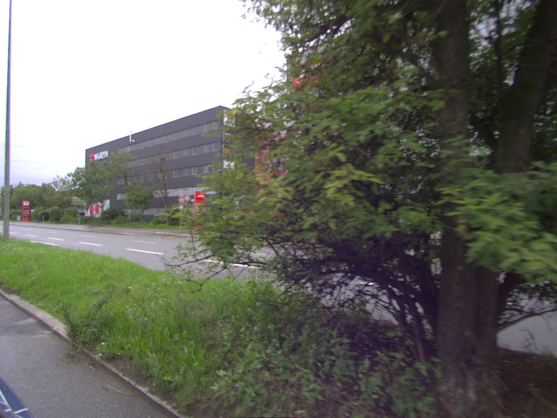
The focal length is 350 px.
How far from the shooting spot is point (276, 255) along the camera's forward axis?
13123mm

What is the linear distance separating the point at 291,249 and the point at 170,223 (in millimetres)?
22906

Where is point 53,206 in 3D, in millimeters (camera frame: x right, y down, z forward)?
(-46397, -483, 70087)

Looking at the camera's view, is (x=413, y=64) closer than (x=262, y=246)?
Yes

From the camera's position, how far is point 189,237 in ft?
77.1

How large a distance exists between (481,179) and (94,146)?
64039 millimetres

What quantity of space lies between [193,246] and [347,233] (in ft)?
31.1

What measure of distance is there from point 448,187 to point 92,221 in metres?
51.5

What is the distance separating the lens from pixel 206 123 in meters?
2.65

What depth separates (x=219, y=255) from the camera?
40.8 ft

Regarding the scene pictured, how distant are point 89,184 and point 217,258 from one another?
41.8 metres

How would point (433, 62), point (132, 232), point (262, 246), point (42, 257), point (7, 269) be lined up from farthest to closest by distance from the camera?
point (132, 232) > point (262, 246) > point (42, 257) > point (7, 269) > point (433, 62)

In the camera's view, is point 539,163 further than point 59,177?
No

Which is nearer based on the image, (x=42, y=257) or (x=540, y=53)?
(x=540, y=53)

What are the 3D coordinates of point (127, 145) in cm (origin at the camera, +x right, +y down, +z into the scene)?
(-2162, -878, 4883)

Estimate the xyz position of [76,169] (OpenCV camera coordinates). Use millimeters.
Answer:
(-27462, -5201, 46193)

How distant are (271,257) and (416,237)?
994cm

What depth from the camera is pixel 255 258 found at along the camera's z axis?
11.7 metres

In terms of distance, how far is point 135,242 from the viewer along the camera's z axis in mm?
18638

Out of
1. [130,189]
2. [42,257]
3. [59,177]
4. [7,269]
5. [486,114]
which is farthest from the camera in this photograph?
[59,177]

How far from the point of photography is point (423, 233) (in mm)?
2036

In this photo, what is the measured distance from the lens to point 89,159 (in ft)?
189

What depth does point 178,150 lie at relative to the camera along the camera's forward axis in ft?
133
